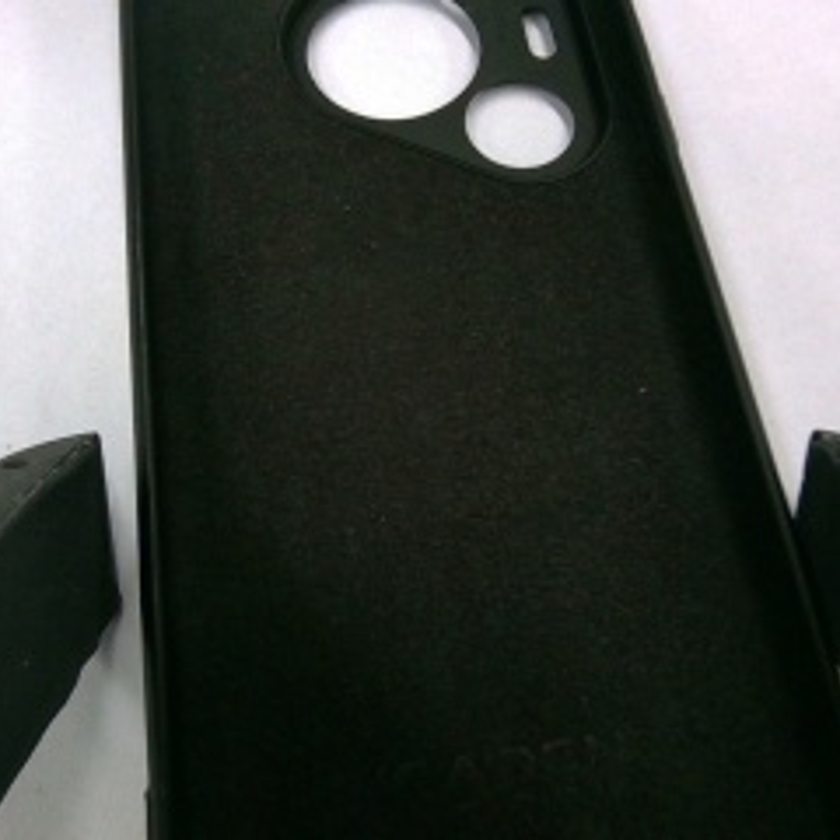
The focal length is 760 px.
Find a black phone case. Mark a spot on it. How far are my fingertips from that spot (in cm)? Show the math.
Where the fingertips would meet: pixel (443, 464), depth ≈ 11.2 cm
Black phone case: pixel (449, 491), depth ≈ 8.9 cm
Ahead = object depth − fingertip depth = 8.9 − 11.2 = -2.3 cm
Right of the fingertips ≈ -0.1 cm
Down from the fingertips ≈ 0.2 cm
Straight-line distance = √(ahead² + right² + down²) = √((-2.3)² + (-0.1)² + 0.2²) = 2.3 cm
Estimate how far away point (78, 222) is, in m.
0.117
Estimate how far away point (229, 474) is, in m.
0.089
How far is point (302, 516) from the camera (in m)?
0.088
